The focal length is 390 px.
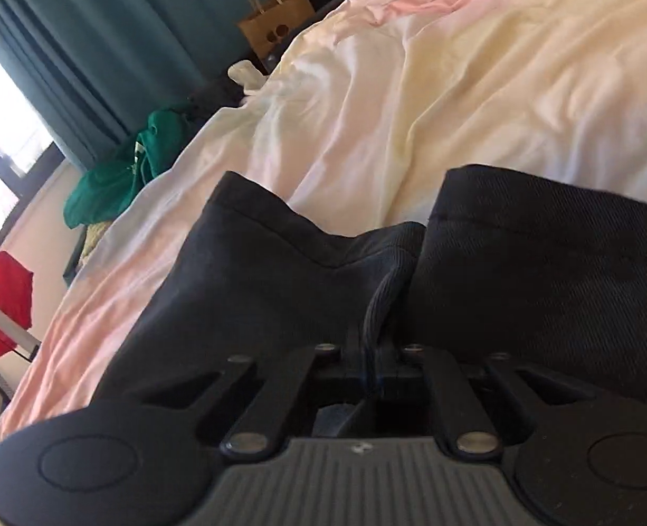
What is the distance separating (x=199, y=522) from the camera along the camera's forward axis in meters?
0.042

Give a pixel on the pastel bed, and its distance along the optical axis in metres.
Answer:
(516,84), 0.218 metres

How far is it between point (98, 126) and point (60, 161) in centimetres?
24.9

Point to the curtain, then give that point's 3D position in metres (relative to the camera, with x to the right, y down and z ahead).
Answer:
(93, 15), at (-0.954, -0.947, 1.132)

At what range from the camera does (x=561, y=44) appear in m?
0.207

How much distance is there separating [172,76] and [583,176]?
1.607 metres

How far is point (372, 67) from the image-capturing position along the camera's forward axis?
364mm

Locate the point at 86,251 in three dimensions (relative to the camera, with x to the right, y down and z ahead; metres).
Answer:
(-0.826, -0.026, 1.190)

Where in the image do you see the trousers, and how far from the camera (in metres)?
[568, 269], 0.107 metres

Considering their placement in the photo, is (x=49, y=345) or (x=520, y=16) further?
(x=49, y=345)

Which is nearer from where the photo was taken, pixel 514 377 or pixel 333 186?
pixel 514 377

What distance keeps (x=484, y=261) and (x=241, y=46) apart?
1.726 meters

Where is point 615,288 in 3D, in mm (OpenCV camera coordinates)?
(87, 9, 94)

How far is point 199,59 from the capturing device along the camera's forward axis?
4.681ft

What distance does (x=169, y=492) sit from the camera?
0.153ft

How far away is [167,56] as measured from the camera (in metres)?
1.351

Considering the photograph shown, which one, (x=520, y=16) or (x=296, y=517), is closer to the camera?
(x=296, y=517)

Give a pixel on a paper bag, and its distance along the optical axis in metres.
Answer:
(273, 28), 1.320 metres

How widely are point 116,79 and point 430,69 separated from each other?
1442 millimetres

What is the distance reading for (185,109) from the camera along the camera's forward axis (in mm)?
1144

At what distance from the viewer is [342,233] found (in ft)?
0.753
